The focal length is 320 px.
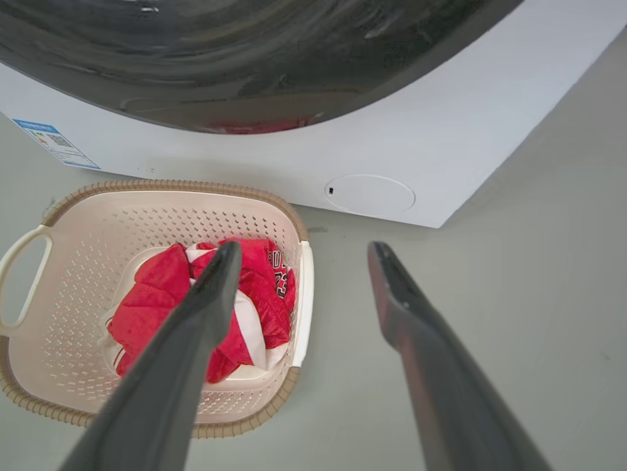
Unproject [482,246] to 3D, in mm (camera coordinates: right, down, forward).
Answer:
(253, 17, 494)

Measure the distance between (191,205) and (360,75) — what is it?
0.277 m

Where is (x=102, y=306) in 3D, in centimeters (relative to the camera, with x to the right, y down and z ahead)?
(-28.9, 9.7, 42.4)

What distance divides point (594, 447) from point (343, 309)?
347 mm

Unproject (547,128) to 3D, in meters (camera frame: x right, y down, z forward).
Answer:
(0.411, -0.188, 0.574)

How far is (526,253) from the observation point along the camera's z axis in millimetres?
489

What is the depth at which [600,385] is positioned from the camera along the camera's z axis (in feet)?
1.375

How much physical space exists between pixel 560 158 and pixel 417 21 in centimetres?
53.1

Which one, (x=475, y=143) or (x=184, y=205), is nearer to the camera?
(x=475, y=143)

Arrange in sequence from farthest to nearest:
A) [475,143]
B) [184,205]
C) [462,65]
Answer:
[184,205] → [475,143] → [462,65]

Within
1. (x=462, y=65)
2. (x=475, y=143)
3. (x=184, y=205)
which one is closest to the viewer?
(x=462, y=65)

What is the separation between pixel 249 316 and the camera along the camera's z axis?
386 millimetres

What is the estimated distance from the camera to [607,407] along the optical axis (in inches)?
16.08

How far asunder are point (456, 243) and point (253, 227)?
12.01 inches

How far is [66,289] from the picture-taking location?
0.371 m

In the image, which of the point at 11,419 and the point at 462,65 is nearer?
the point at 462,65

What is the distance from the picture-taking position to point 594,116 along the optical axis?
1.926 feet

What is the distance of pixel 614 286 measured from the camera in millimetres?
467

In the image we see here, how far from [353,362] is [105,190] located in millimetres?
378

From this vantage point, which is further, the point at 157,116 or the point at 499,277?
the point at 499,277

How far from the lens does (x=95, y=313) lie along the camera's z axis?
41.2cm

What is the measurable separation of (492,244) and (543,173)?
0.549 feet

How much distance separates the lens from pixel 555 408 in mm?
410
